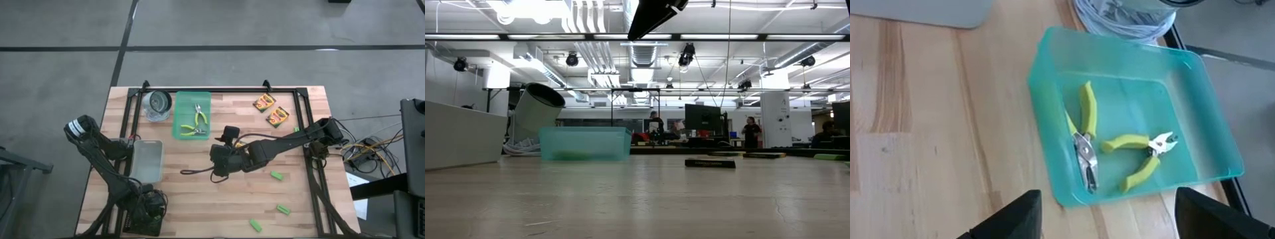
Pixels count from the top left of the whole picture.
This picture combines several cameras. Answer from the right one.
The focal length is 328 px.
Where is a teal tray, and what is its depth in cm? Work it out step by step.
Location: (1128, 123)
Endpoints: (1117, 38), (1149, 193)
Span in the image = sqrt((1149 - 1117)^2 + (193 - 38)^2) = 158 px
Real span: about 19.4 cm
Distance from the camera = focal length * real span / span in the image = 328 * 19.4 / 158 = 40.3 cm
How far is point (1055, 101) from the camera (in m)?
0.315
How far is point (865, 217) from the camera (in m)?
0.248
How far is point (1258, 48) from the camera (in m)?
2.867
